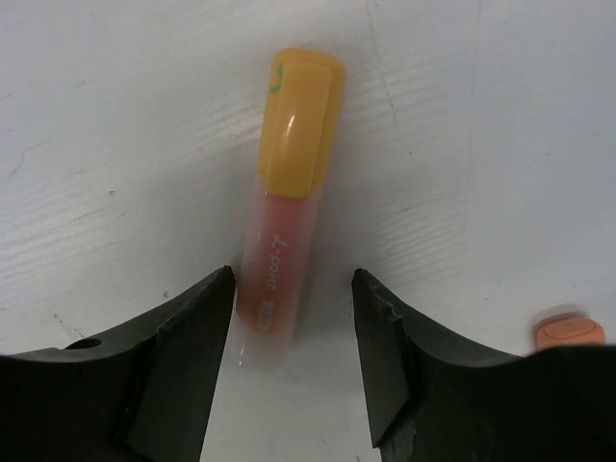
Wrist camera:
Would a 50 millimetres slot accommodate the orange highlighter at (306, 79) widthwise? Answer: Yes.
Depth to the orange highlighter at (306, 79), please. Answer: 114 millimetres.
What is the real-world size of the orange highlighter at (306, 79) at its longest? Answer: 113 millimetres.
